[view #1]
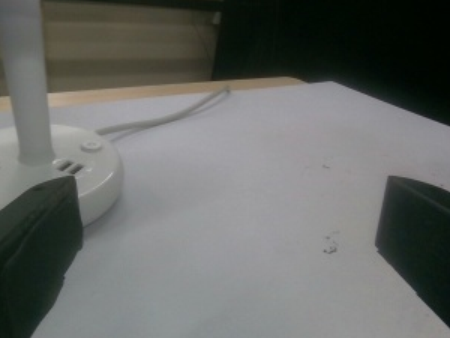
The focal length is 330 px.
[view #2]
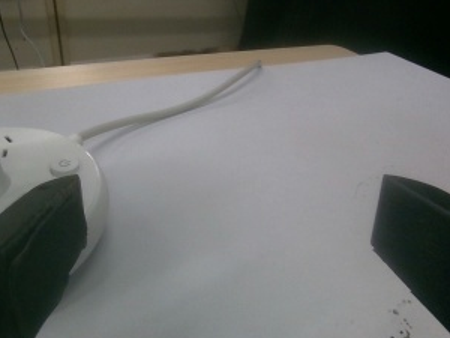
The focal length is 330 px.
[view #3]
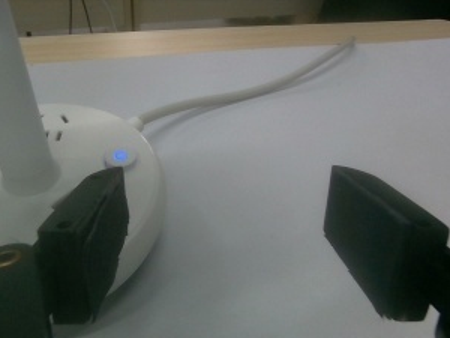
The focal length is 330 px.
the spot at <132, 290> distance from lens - 0.14 metres
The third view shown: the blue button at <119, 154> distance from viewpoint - 0.15 metres
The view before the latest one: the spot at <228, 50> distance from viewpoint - 1.79 metres
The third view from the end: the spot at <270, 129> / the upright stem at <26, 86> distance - 0.29 metres
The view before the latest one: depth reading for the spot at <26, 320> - 0.06 metres
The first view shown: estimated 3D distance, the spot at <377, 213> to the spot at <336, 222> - 0.05 metres
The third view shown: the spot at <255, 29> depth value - 0.41 metres
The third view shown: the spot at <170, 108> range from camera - 0.21 metres
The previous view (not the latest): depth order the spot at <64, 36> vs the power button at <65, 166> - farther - The spot at <64, 36>
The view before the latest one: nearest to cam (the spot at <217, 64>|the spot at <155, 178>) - The spot at <155, 178>
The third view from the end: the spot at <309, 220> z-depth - 0.26 metres
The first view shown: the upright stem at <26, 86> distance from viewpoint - 0.18 metres
